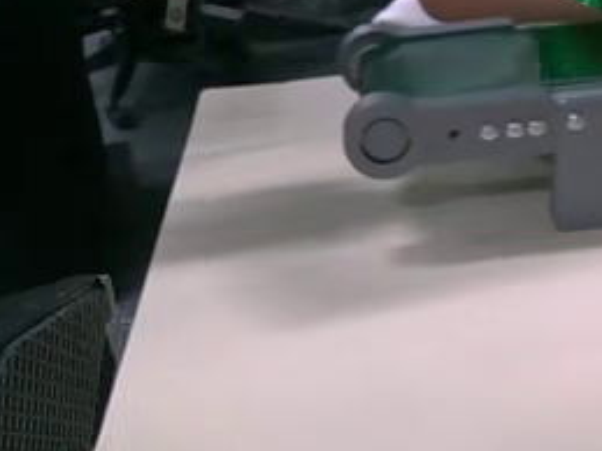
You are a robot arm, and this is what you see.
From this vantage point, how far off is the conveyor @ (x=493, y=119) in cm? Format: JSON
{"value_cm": 41.1}
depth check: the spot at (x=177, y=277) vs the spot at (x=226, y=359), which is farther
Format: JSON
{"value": "spot at (x=177, y=277)"}
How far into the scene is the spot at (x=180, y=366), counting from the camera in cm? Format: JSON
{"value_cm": 38.8}
